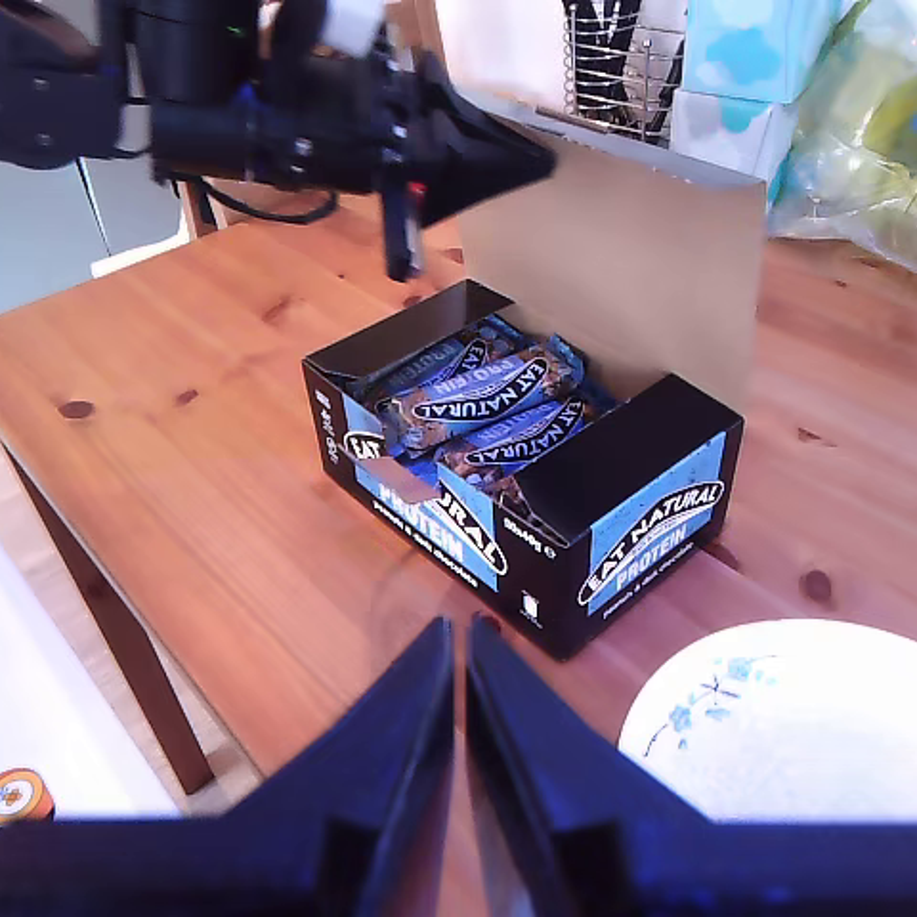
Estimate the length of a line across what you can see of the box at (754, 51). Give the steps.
Physical size ≈ 10.9 cm
Endpoints: (686, 51), (818, 51)
Apparent size = 818 − 686 = 132 px
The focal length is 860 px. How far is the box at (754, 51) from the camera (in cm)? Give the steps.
Depth = focal length × physical size ÷ apparent size = 860 × 10.9 ÷ 132 = 71.0 cm
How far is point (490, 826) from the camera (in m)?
0.103
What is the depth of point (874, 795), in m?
0.391
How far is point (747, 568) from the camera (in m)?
0.507
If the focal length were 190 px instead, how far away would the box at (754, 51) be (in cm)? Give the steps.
Depth = focal length × physical size ÷ apparent size = 190 × 10.9 ÷ 132 = 15.7 cm
